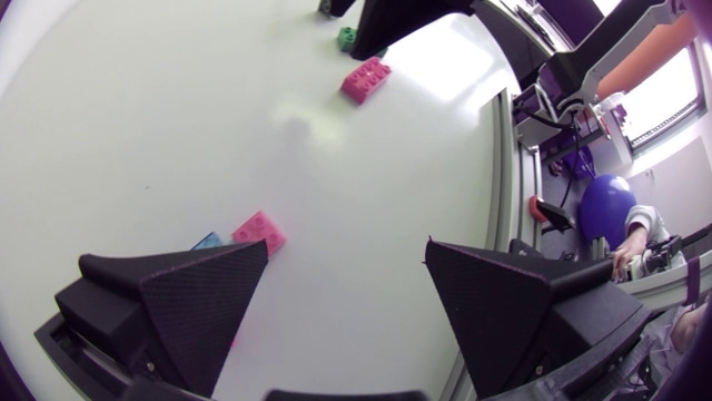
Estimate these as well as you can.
Q: Camera distance of point [313, 19] (mm)? No need to be exact.
A: 308 mm
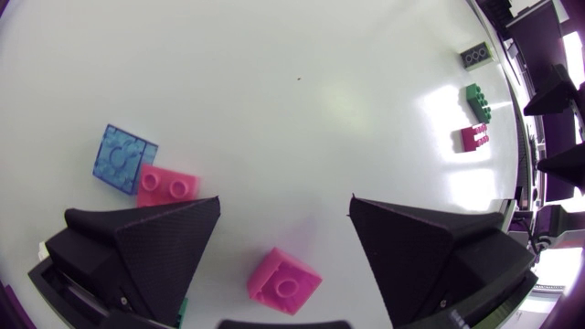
Q: Camera distance of the small red brick at [284, 281] (mm)? No need to be exact.
A: 99 mm
